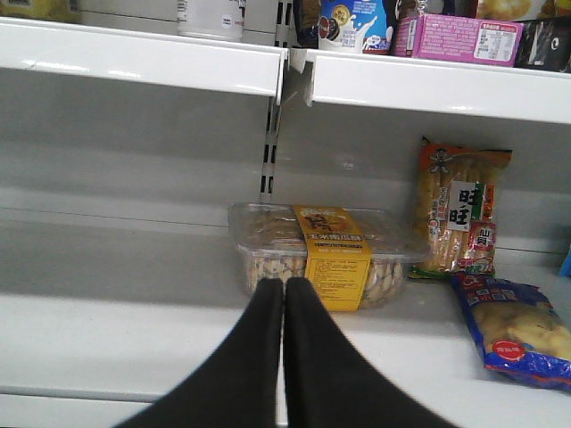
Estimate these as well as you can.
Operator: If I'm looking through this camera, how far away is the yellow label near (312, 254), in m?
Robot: 0.504 metres
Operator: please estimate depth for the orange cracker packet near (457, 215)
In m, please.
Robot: 0.650 metres
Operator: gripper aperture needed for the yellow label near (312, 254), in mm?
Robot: 76 millimetres
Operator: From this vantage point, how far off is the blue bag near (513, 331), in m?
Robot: 0.488 metres
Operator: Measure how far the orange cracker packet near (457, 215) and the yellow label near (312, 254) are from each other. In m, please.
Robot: 0.268 metres
